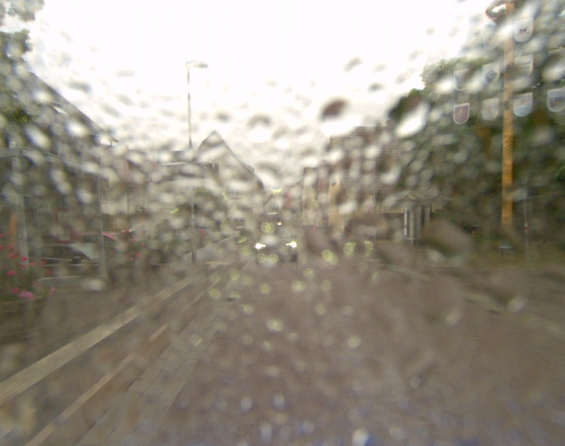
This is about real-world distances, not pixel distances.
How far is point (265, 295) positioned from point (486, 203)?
31.1m

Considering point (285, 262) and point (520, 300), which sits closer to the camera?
point (520, 300)

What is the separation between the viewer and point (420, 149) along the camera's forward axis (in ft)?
70.0

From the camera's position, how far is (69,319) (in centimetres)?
692

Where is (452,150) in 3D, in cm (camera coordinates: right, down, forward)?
(751, -321, 1972)

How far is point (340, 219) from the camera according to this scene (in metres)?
39.9

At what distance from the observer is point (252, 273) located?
14.8 metres

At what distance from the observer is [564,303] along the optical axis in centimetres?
849

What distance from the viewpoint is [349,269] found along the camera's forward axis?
14.5 m

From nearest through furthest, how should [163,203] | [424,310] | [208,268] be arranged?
[424,310]
[208,268]
[163,203]

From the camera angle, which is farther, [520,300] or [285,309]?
[520,300]

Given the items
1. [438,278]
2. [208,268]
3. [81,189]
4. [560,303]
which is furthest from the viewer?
[81,189]

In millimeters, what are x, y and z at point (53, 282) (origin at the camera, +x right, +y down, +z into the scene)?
(-5638, 1470, 10757)

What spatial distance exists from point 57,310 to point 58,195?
20443 mm

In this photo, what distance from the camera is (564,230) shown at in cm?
2508

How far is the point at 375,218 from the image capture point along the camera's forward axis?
32.9 metres

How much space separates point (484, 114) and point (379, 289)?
10977 millimetres

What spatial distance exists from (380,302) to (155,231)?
33.8 m

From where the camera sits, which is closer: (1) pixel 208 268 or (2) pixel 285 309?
(2) pixel 285 309

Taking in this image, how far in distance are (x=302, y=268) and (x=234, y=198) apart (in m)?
25.4

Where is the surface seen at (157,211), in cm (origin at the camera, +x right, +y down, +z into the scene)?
(-1125, -103, 3963)

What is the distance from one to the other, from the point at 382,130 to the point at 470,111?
23.7 metres

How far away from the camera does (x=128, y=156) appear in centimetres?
5070
